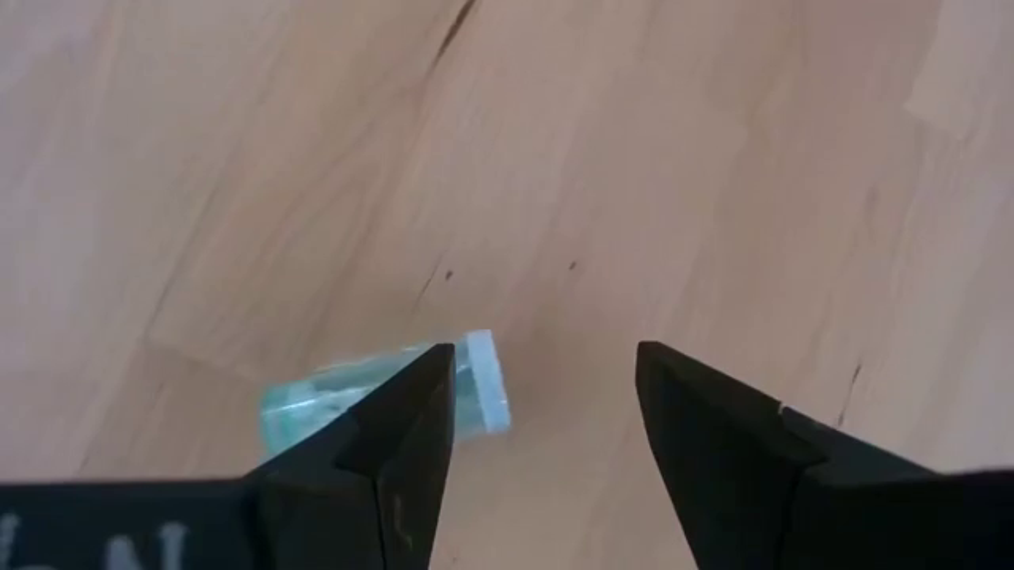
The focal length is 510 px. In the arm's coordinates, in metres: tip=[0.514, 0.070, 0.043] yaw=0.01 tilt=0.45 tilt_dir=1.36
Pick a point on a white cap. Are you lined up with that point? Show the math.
White cap: at (488, 383)
Going straight down, the gripper lands at: (527, 355)
Gap right in the image: about -0.012 m
Gap up in the image: about -0.008 m
Image right, in the arm's axes = (cos(yaw), sin(yaw)) = (cos(0.01), sin(0.01)) = (1.000, 0.010)
Image up, in the arm's axes = (-sin(yaw), cos(yaw)) = (-0.010, 1.000)
Move = gap right * image right + gap up * image up = -0.012 * (1.000, 0.010) + (-0.008) * (-0.010, 1.000) = (-0.012, -0.008) m
New position = tip + move = (0.514, 0.070) + (-0.012, -0.008) = (0.502, 0.062) m
Distance to move = sqrt((-0.012)^2 + (-0.008)^2) = 0.014 m
Lined up (within 0.02 m)? 0.014 < 0.02, so yes
